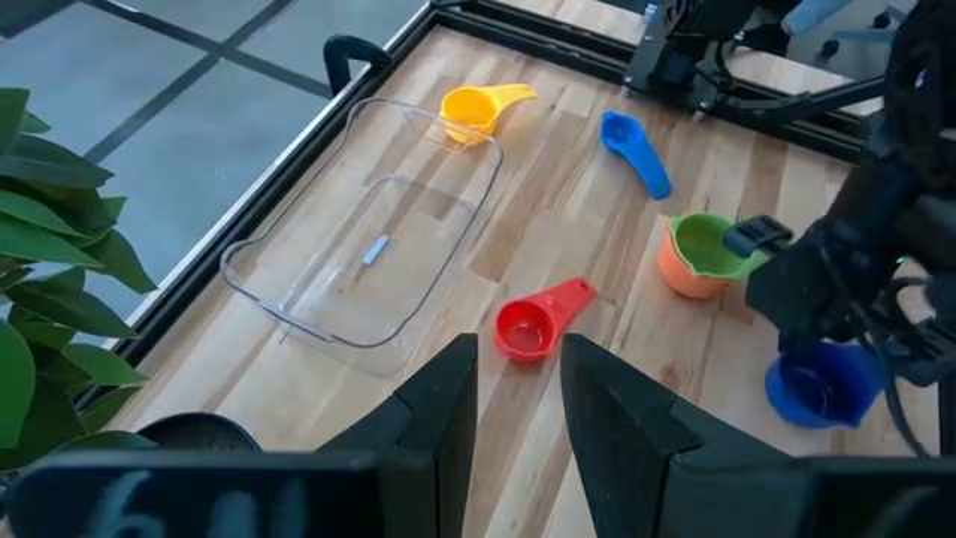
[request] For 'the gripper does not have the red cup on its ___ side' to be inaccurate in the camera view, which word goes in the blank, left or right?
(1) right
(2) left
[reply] 1
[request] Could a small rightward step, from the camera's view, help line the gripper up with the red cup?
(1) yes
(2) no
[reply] 1
